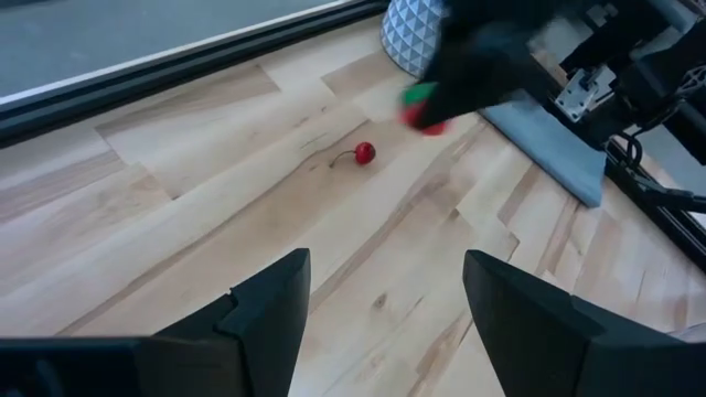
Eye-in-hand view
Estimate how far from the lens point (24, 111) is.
261 millimeters, roughly.
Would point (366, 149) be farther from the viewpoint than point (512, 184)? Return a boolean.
False
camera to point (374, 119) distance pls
It's about 427 millimeters away.
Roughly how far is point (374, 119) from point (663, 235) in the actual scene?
Roughly 533 millimeters.
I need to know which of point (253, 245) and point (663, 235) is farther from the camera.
It would be point (663, 235).
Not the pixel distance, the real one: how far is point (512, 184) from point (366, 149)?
Around 225 millimeters, point to point.
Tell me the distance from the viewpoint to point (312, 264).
Around 314 millimeters.
